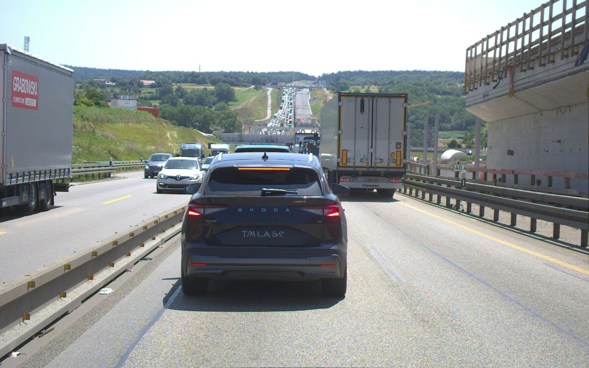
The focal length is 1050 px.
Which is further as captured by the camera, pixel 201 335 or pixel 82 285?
pixel 82 285

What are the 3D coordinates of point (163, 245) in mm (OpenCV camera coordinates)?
(-2128, 1065, 17312)

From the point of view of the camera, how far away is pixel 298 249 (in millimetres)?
10490

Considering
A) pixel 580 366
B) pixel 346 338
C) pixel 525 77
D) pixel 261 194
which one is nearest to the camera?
pixel 580 366

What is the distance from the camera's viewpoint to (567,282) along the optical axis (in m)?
13.6

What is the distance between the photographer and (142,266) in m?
14.8

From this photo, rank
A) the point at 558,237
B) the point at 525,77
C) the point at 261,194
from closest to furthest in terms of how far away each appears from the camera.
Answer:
the point at 261,194
the point at 558,237
the point at 525,77

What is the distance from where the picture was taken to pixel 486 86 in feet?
150

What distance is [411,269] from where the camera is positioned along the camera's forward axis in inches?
588

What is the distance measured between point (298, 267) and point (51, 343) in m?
2.74

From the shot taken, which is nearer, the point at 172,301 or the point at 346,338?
the point at 346,338

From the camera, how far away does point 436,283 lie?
13.3 m

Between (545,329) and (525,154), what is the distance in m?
33.7

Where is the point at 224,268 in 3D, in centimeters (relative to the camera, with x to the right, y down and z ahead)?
(-68, 88, 1051)

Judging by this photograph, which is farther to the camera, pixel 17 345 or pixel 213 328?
pixel 213 328

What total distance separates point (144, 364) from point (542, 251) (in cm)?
1196

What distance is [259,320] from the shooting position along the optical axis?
1013 cm

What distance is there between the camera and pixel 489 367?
310 inches

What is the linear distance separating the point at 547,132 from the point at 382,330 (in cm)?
3083

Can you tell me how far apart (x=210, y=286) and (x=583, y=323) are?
3.67m

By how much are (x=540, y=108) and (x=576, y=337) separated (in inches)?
1214

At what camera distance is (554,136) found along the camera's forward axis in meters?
37.7

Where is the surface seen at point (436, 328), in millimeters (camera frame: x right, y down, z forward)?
(1329, 1352, 9669)
